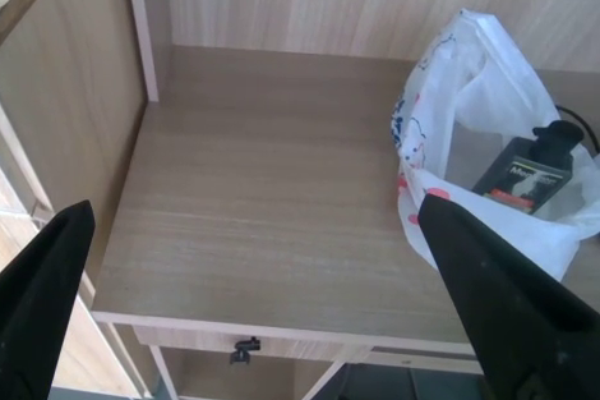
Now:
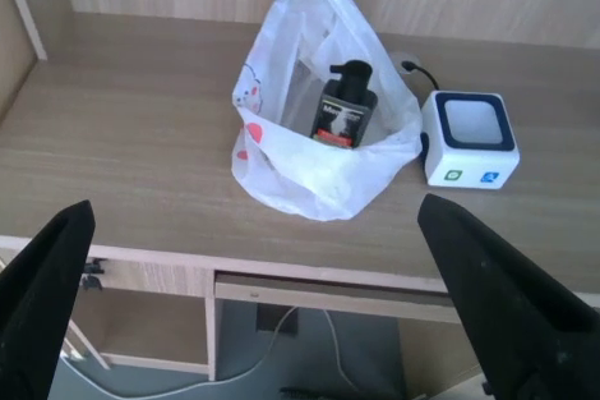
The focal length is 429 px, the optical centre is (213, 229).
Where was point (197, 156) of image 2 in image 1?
[350, 216]
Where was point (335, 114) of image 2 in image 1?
[524, 176]
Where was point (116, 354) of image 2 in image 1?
[193, 397]
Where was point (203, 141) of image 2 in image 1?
[352, 197]
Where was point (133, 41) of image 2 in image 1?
[245, 79]
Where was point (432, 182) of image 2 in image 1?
out of view
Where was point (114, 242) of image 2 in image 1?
[287, 323]
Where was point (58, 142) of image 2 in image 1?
[194, 201]
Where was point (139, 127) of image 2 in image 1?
[279, 181]
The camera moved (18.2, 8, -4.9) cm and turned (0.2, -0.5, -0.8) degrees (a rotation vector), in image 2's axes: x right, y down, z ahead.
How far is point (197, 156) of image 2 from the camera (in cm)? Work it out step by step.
Same point in image 1: (350, 216)
Lens distortion: small
With the camera's turn undone = (350, 216) rotated by (-0.2, 0.5, 0.8) degrees = (354, 219)
Disparity in x = 354 - 197 = 157 px
Pixels from centre = 354 - 213 = 141 px
Depth = (focal length * move right - pixels from centre * move ahead) / disparity = (429 * 18.2 - 141 * (-4.9)) / 157 = (7807.8 - (-690.9)) / 157 = 8498.7 / 157 = 54.1 cm
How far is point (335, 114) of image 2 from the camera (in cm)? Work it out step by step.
Same point in image 1: (524, 176)
Lens distortion: small
With the camera's turn undone = (524, 176) rotated by (-0.2, 0.5, 0.8) degrees = (530, 182)
Disparity in x = 530 - 335 = 195 px
Pixels from centre = 530 - 213 = 317 px
Depth = (focal length * move right - pixels from centre * move ahead) / disparity = (429 * 18.2 - 317 * (-4.9)) / 195 = (7807.8 - (-1553.3)) / 195 = 9361.1 / 195 = 48.0 cm
